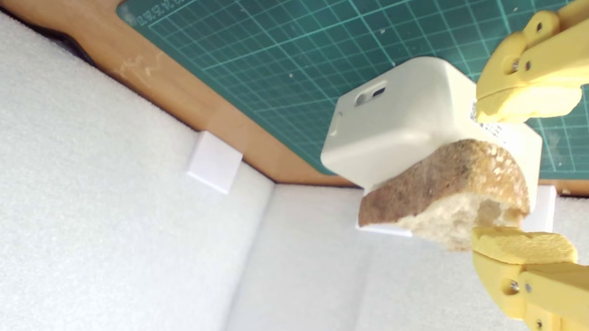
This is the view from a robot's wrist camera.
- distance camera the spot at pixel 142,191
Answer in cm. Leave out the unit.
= 44.3
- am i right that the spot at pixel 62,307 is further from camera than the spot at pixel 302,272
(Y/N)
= N
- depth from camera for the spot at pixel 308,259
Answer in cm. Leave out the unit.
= 49.7
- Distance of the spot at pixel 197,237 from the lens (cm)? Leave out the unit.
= 49.7
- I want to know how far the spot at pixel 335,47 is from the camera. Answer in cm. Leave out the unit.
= 25.8
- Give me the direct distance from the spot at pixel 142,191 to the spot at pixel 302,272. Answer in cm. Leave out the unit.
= 23.7
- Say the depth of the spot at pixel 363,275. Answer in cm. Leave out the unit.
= 43.9
